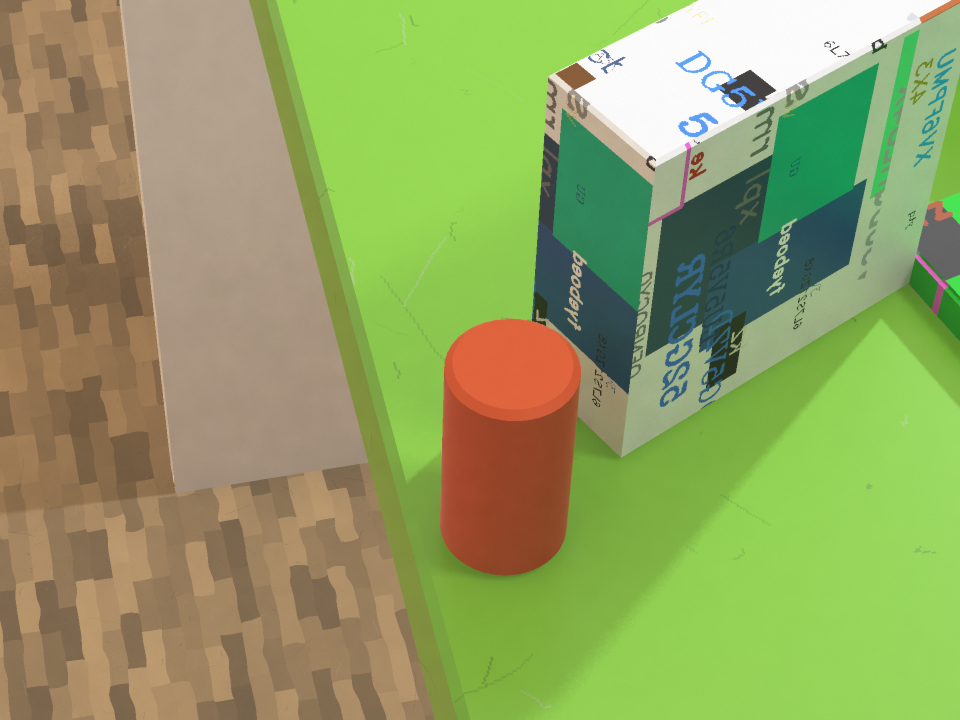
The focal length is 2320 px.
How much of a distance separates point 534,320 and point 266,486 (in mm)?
894

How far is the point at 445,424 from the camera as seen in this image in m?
0.417

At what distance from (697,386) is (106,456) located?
93.1cm

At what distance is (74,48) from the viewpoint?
5.217 ft

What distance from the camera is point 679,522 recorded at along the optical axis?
44.8cm

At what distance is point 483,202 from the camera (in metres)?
0.505

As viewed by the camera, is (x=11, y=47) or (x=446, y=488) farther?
(x=11, y=47)

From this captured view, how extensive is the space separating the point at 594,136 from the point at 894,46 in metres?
0.060

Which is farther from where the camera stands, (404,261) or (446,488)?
(404,261)

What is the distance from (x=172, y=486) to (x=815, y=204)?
93.2cm

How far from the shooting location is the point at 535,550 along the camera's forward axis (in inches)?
17.04

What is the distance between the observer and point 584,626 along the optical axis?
431mm

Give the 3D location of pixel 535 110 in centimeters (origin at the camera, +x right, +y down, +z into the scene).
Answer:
(1.3, -5.6, 52.5)

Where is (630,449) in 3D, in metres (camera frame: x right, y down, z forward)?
(0.030, 0.018, 0.457)

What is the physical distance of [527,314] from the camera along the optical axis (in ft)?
1.585

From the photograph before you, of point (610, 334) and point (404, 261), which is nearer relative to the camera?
point (610, 334)

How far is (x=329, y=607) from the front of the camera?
1.284 m
